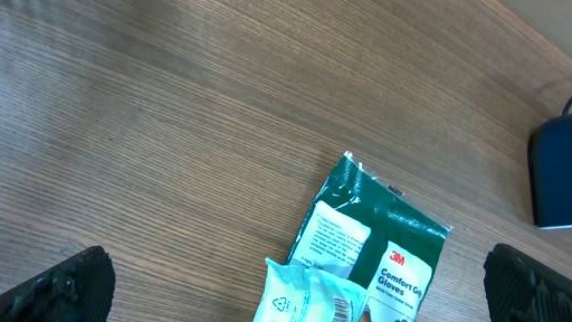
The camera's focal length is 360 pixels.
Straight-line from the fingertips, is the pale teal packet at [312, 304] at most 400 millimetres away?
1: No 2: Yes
2
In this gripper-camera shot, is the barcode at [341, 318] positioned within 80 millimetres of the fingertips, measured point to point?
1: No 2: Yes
1
